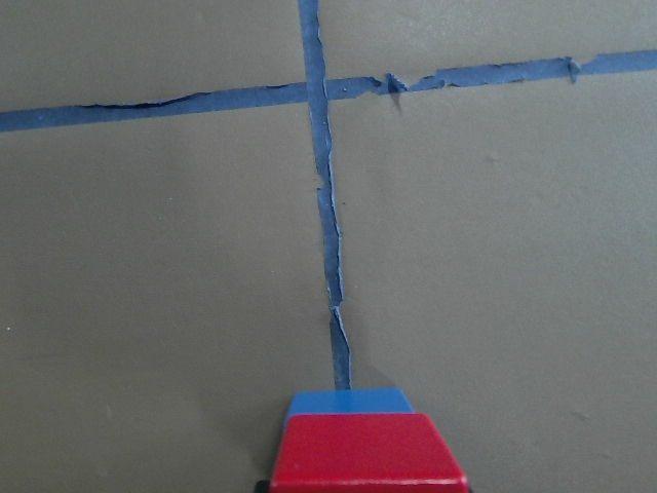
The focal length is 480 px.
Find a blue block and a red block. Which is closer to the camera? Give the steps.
Blue block: at (363, 401), depth: about 20.3 cm
Red block: at (332, 452), depth: about 14.2 cm
Compare the depths: 14.2 < 20.3
Closer to the camera: red block
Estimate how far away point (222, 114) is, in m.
0.231
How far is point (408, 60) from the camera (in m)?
0.233
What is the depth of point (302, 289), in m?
0.225
